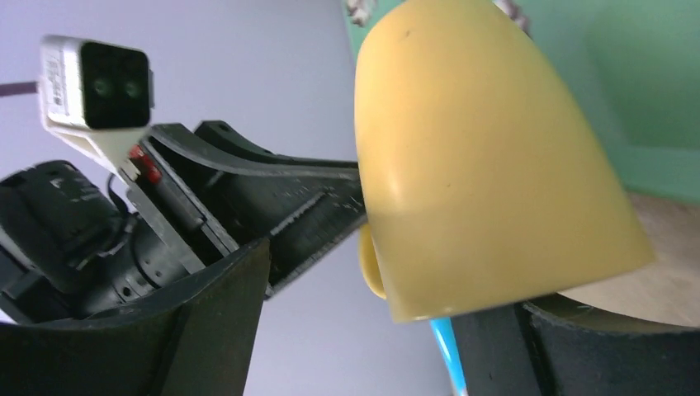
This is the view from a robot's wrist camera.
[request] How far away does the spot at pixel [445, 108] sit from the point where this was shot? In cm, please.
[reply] 9.9 centimetres or so.
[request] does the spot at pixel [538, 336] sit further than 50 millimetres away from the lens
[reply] Yes.
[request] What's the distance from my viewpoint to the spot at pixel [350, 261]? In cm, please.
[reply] Roughly 49.9 centimetres.
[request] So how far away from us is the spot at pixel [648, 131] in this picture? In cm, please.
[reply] Around 12.4 centimetres.
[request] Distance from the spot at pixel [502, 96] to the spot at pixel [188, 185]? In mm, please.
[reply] Roughly 142 millimetres in a straight line.
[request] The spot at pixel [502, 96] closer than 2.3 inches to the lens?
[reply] No.
